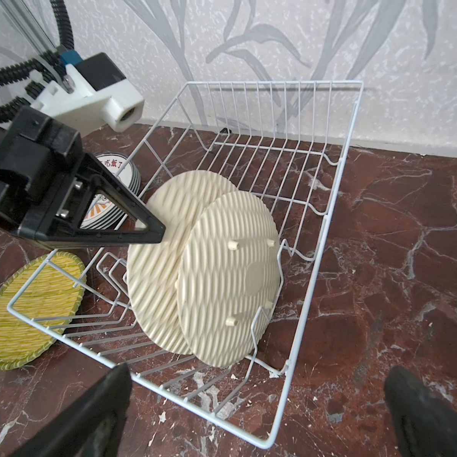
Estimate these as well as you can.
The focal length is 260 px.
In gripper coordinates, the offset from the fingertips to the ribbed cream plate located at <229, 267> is 0.03 m to the left, 0.06 m down and 0.15 m forward.
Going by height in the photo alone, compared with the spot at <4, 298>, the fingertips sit lower.
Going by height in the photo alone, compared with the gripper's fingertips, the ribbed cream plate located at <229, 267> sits higher.
